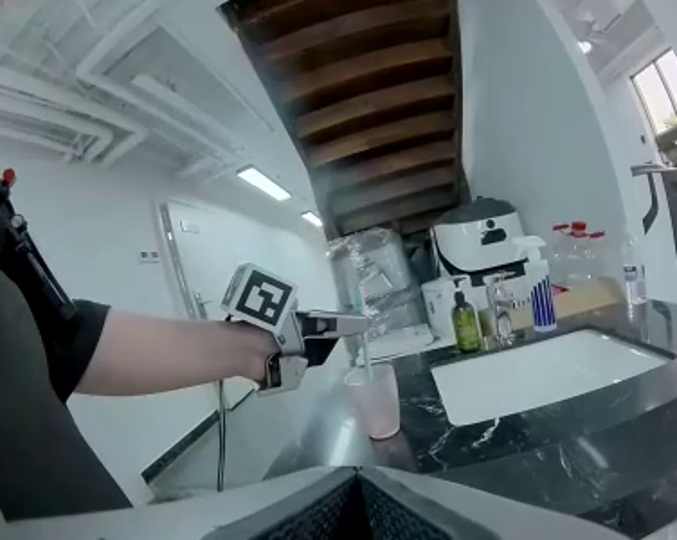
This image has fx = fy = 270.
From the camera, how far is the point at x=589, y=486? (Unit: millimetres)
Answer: 155
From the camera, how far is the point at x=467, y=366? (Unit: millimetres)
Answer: 554
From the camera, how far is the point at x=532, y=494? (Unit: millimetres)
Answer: 179
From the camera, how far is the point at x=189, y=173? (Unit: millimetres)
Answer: 2598
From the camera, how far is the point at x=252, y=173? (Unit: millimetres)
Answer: 2965
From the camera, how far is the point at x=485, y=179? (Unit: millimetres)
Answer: 1949
